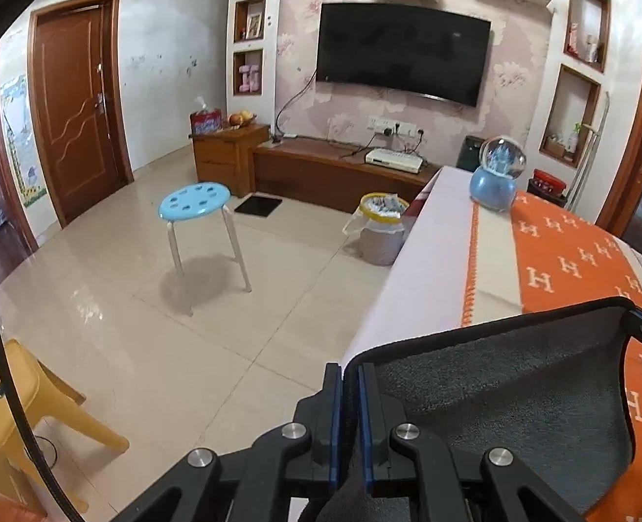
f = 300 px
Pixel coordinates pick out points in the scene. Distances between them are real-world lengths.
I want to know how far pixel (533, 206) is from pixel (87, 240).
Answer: 2.59 metres
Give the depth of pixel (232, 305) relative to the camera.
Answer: 1.34 metres
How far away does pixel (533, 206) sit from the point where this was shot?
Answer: 0.58 metres
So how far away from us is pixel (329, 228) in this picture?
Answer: 1.87 metres
